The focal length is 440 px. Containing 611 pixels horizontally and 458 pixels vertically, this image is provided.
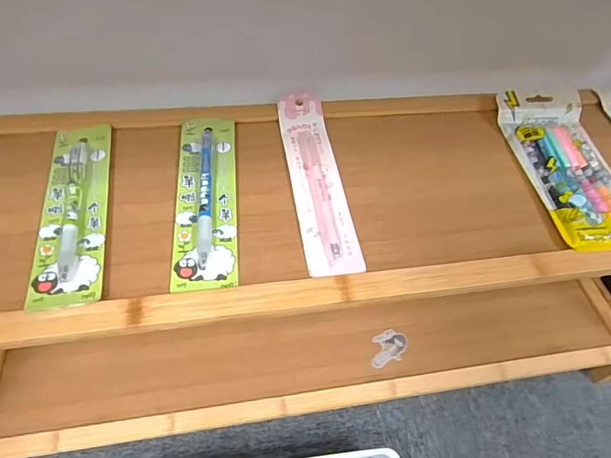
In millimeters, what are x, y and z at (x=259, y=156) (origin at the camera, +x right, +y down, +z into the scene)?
(-42, -67, 408)

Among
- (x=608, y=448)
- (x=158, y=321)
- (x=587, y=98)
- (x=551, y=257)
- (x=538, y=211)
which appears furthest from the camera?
(x=608, y=448)

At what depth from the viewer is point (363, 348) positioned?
1.960 ft

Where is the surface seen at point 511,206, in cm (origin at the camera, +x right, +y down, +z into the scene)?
(18.5, -2.1, 39.8)

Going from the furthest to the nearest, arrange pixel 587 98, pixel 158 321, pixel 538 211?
pixel 587 98, pixel 538 211, pixel 158 321

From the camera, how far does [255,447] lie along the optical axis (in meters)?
0.612

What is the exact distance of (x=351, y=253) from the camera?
1.156 ft

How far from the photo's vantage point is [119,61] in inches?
20.73

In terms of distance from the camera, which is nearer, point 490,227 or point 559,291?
point 490,227

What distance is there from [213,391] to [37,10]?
0.460 metres

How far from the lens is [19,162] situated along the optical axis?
0.399 m

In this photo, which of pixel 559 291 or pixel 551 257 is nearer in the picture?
pixel 551 257

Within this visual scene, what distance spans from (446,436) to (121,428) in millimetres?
442

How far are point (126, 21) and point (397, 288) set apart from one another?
443mm

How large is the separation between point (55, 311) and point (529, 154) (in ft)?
1.393

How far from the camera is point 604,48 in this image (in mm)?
551

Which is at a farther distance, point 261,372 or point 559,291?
point 559,291

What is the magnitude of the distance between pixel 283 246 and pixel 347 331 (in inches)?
11.57

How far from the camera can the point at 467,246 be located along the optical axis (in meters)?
0.365

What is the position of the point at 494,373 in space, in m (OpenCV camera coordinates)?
(0.249, 0.191, 0.584)

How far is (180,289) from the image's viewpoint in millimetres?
322

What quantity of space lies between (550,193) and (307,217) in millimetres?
219

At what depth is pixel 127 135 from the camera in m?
0.415
